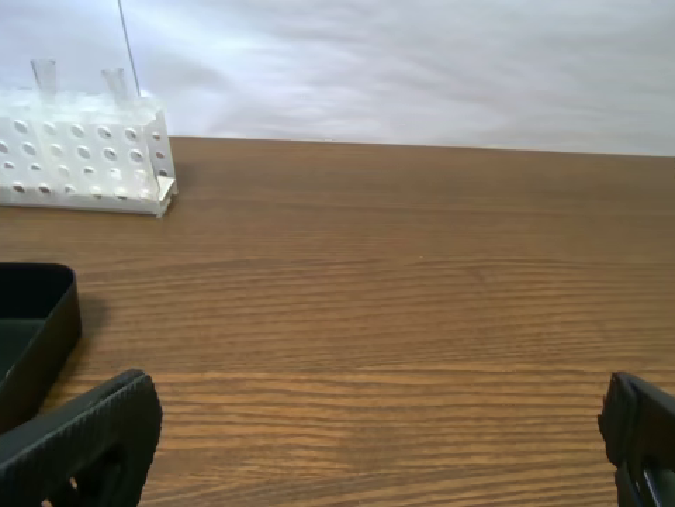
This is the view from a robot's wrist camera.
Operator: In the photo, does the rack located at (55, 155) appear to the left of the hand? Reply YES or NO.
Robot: YES.
